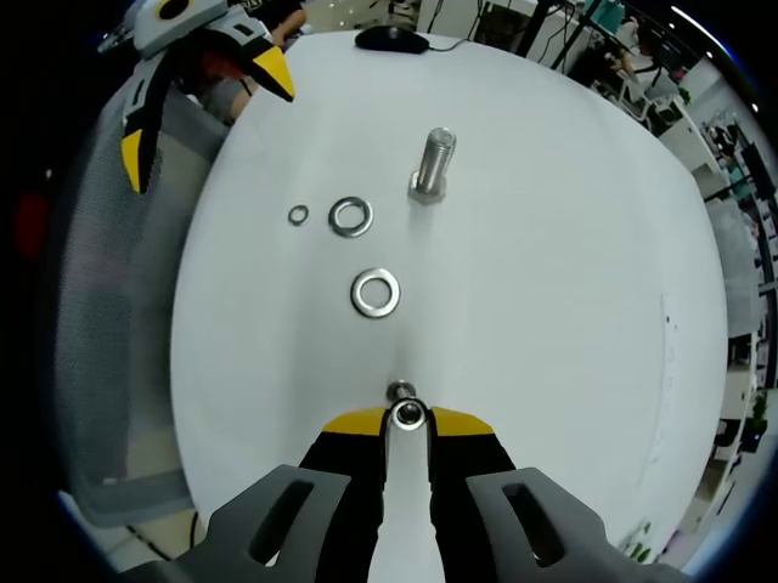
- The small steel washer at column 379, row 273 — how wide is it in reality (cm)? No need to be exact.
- The real-world width of the small steel washer at column 379, row 273 is close to 4 centimetres.
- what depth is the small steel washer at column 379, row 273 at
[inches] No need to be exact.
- Seen from the camera, the small steel washer at column 379, row 273 lies at a depth of 7 inches.
